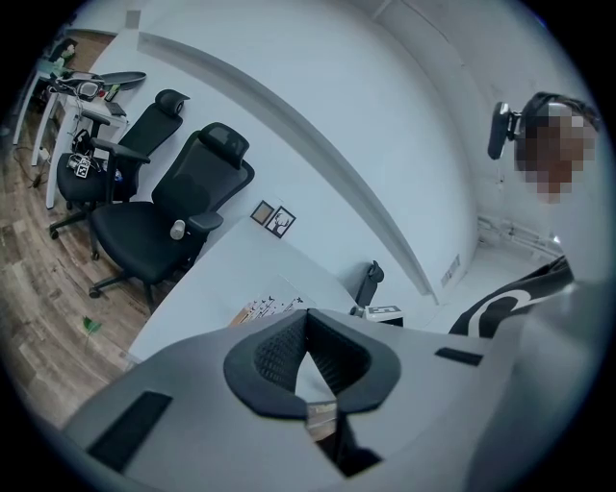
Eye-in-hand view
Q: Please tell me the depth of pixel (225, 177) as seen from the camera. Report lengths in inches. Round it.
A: 29 in from the camera.
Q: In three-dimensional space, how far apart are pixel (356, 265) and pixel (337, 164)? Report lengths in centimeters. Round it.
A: About 89 cm apart.
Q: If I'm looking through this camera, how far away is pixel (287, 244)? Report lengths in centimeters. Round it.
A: I'd estimate 106 cm.
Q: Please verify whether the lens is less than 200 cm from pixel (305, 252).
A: Yes.
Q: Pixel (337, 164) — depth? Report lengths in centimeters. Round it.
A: I'd say 96 cm.
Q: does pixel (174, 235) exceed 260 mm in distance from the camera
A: Yes.
